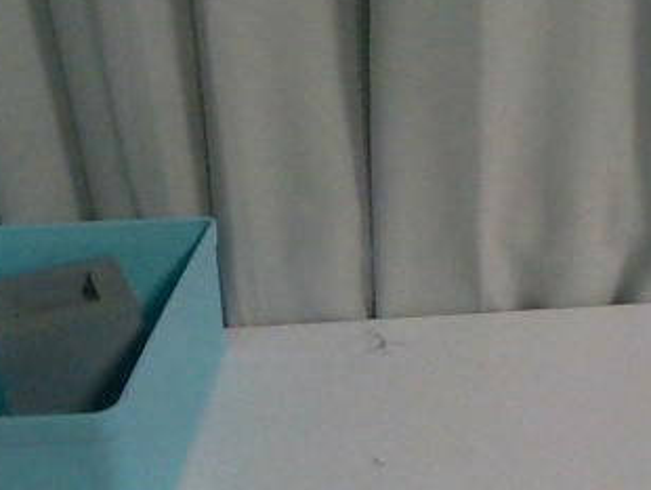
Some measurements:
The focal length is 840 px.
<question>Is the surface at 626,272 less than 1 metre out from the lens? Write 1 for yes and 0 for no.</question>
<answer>1</answer>
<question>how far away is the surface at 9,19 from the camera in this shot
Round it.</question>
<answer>57 centimetres</answer>
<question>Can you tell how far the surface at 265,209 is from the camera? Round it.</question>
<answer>62 centimetres</answer>
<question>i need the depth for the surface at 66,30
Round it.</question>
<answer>57 centimetres</answer>
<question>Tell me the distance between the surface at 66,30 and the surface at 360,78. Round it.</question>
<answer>19 centimetres</answer>
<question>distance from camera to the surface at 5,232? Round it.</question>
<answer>62 centimetres</answer>
